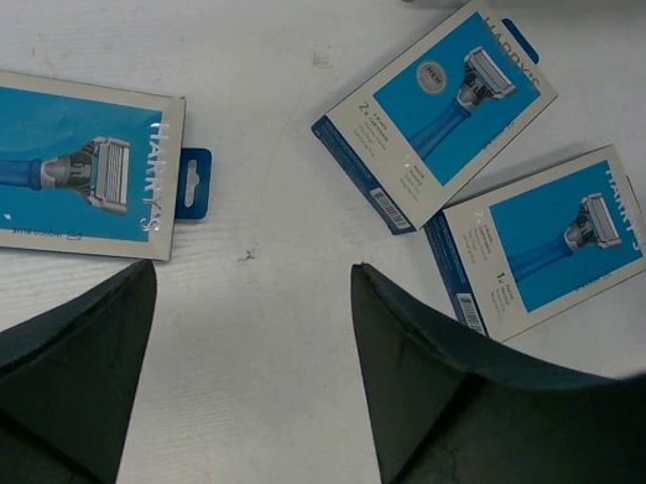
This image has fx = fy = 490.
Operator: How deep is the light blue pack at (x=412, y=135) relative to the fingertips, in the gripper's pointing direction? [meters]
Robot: 0.204
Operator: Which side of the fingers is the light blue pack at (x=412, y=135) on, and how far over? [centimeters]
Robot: right 11.1
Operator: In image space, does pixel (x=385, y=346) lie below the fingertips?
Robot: yes
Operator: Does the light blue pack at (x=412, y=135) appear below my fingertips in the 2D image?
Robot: no
